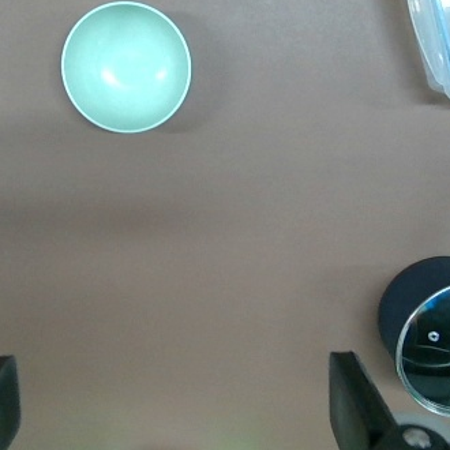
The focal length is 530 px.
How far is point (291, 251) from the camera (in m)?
0.65
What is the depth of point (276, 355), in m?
0.68
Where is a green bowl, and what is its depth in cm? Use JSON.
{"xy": [127, 64], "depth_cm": 59.5}
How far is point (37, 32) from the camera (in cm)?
59.1
